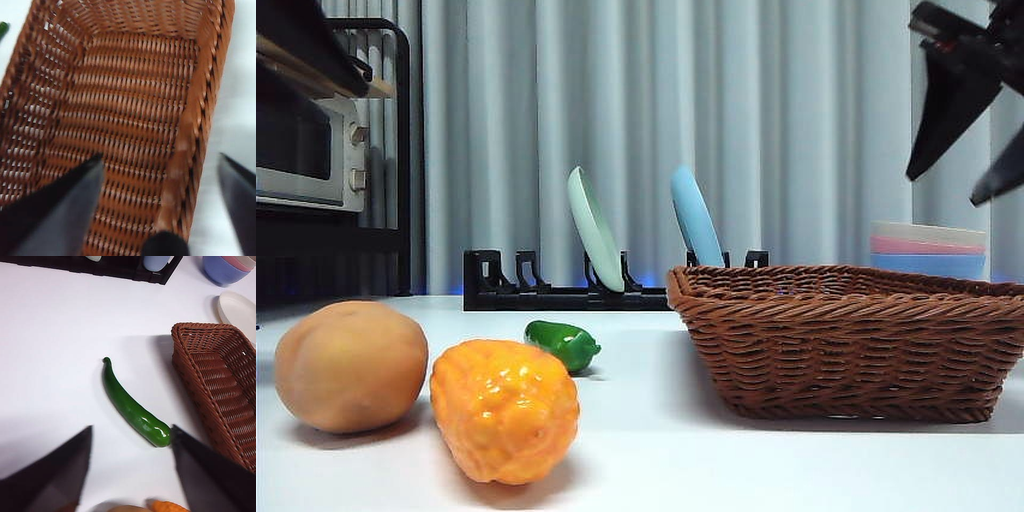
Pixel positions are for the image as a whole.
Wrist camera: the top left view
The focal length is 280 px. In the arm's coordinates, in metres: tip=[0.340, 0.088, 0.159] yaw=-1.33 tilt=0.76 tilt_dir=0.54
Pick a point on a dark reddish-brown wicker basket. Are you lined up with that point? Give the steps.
Dark reddish-brown wicker basket: at (138, 96)
Where the gripper would land if it went straight down: (187, 184)
Offset right in the image ≈ -0.056 m
Offset up in the image ≈ 0.088 m
Image right, in the arm's axes = (cos(yaw), sin(yaw)) = (cos(-1.33), sin(-1.33)) = (0.238, -0.971)
Image up, in the arm's axes = (-sin(yaw), cos(yaw)) = (0.971, 0.238)
Move = offset right · image right + offset up · image up = -0.056 · (0.238, -0.971) + 0.088 · (0.971, 0.238) = (0.072, 0.075) m
Goal = tip + move = (0.340, 0.088) + (0.072, 0.075) = (0.412, 0.163) m
Length of the move = √(0.072² + 0.075²) = 0.104 m
Lined up (within 0.02 m)? 0.104 ≥ 0.02, so no
